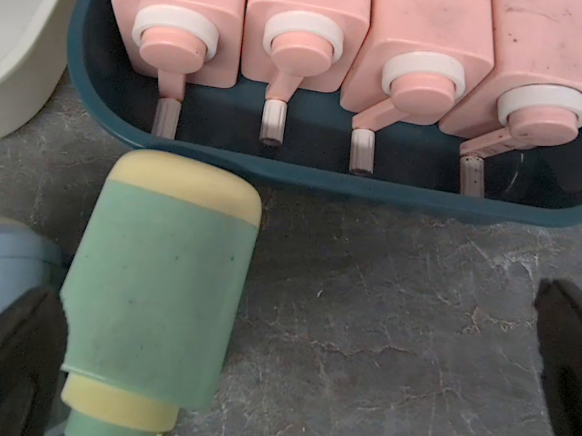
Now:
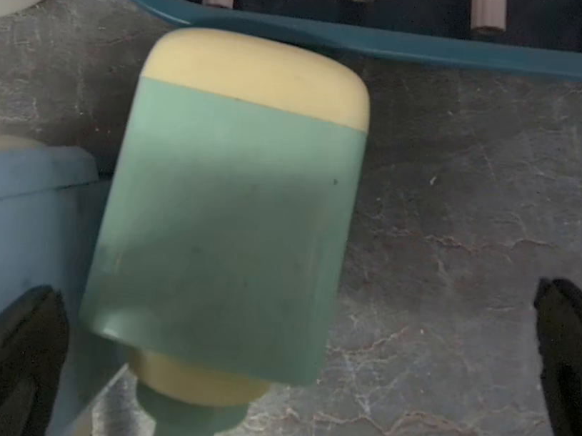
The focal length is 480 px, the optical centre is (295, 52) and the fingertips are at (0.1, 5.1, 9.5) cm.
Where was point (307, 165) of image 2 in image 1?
[214, 245]
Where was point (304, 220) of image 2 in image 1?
[207, 283]
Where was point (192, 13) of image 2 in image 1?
[146, 139]
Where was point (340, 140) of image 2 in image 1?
[240, 231]
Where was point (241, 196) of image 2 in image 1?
[166, 264]
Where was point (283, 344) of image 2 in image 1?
[183, 375]
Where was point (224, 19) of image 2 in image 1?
[169, 146]
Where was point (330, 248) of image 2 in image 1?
[224, 306]
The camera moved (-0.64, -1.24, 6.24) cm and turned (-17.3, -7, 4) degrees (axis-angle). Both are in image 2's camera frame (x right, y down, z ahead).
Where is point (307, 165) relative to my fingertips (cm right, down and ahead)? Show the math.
Match in image 1: (214, 245)
Lens distortion: small, but non-square pixels can throw off triangulation
Depth ~ 10.1 cm
Right of the camera ~ 0.3 cm
Down from the camera ~ 2.2 cm
From the fingertips = (right, down, depth) - fingertips = (0.3, 2.2, 10.1) - (0.1, 5.1, 9.5) = (0.2, -2.9, 0.6) cm
Between the fingers? no
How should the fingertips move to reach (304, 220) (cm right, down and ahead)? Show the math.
Match in image 1: (207, 283)
Lens distortion: small, but non-square pixels can throw off triangulation
Depth ~ 10.0 cm
Right of the camera ~ 0.2 cm
Down from the camera ~ 3.3 cm
From the fingertips = (right, down, depth) - fingertips = (0.2, 3.3, 10.0) - (0.1, 5.1, 9.5) = (0.1, -1.8, 0.5) cm
Between the fingers? maybe
